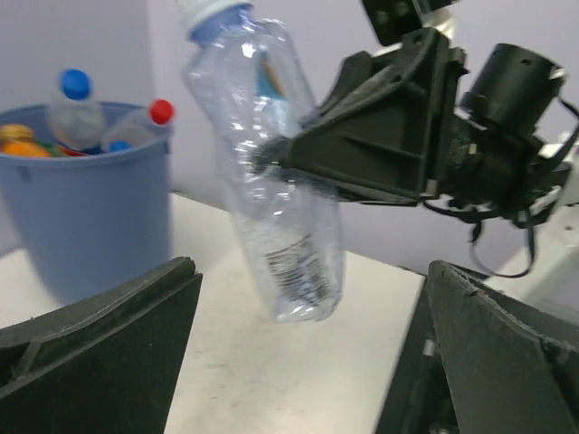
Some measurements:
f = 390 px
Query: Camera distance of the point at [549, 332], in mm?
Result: 74 mm
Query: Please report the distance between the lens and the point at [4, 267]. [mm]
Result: 714 mm
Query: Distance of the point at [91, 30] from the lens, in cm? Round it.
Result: 76 cm
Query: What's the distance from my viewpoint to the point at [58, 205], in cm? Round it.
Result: 51 cm
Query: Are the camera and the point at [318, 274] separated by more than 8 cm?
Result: yep
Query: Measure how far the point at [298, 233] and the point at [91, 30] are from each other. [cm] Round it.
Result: 77 cm
